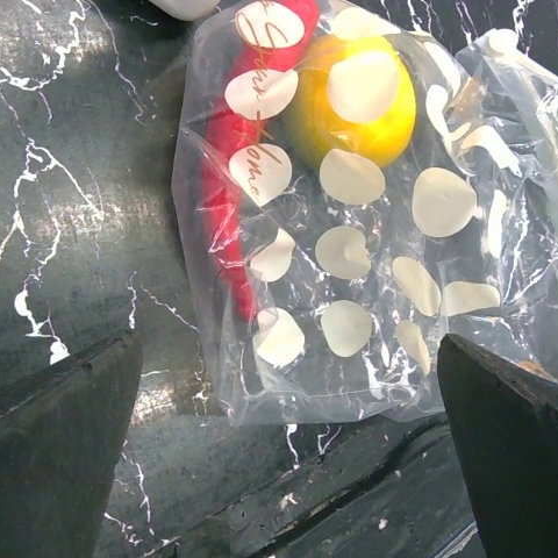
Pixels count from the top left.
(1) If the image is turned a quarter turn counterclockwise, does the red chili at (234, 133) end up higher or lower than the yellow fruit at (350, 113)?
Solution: Lower
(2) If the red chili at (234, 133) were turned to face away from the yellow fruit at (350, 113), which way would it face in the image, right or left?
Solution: Left
